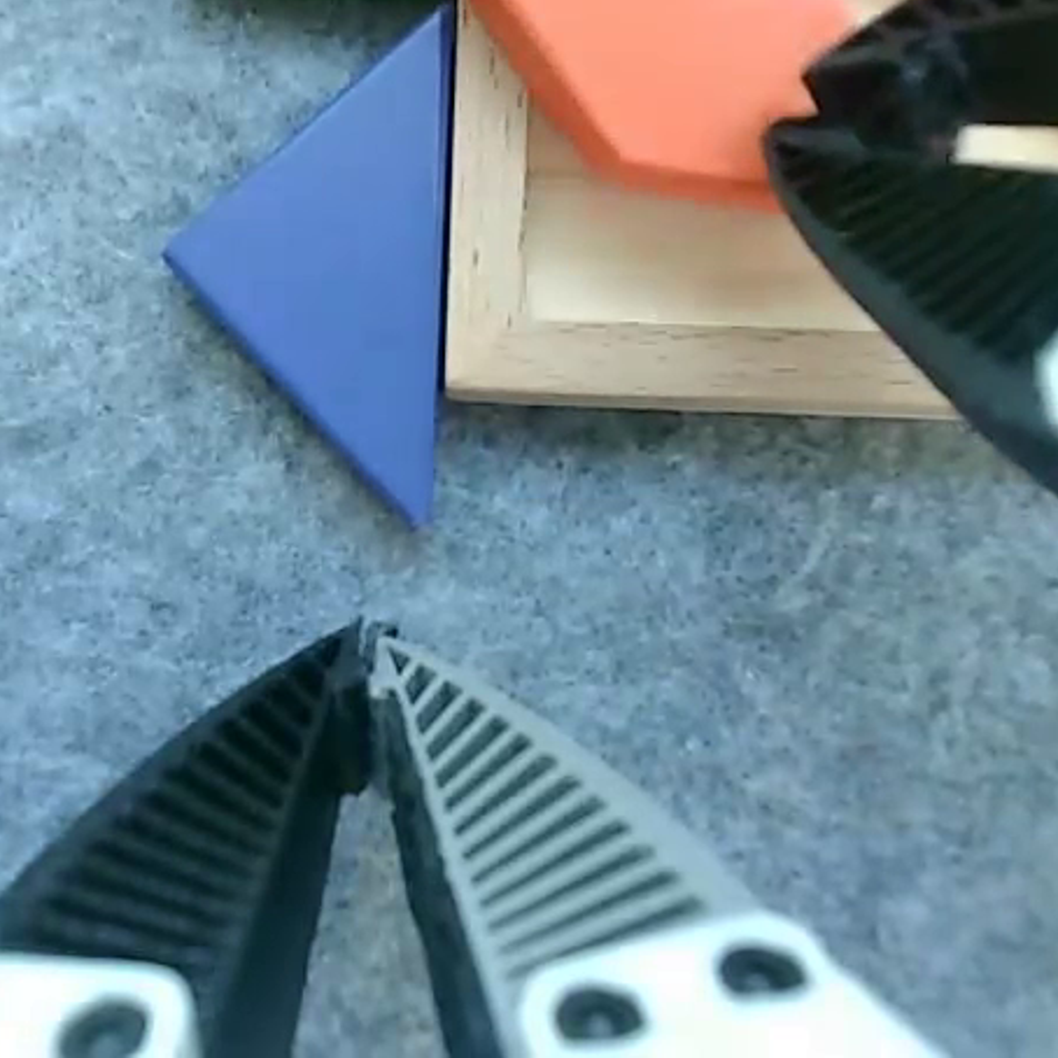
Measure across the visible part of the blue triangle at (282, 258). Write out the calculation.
True size ≈ 3.3 cm
Endpoints: (166, 254), (443, 264)
Size in the image = √((443 − 166)² + (264 − 254)²) = 277 px
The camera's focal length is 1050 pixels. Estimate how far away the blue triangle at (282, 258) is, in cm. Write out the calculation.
Distance from the camera = focal length × true size ÷ size in the image = 1050 × 3.3 ÷ 277 = 12.5 cm
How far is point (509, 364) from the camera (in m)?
0.13
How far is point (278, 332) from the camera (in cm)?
12.6
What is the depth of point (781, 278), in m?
0.14
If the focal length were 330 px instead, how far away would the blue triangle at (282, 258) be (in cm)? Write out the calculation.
Distance from the camera = focal length × true size ÷ size in the image = 330 × 3.3 ÷ 277 = 3.9 cm
